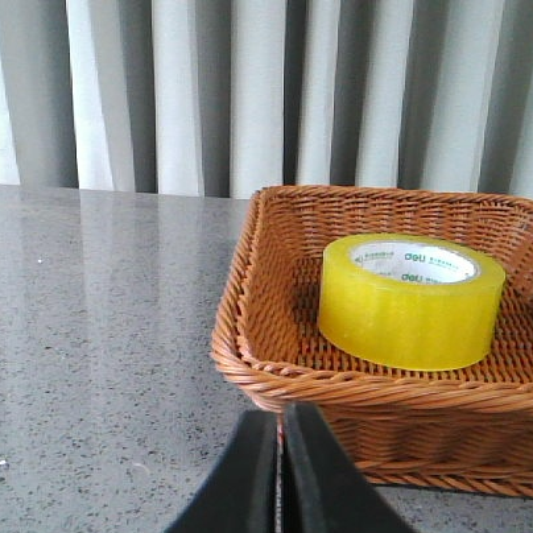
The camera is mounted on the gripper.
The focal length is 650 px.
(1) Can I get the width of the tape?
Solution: 104 mm
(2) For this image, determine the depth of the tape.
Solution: 355 mm
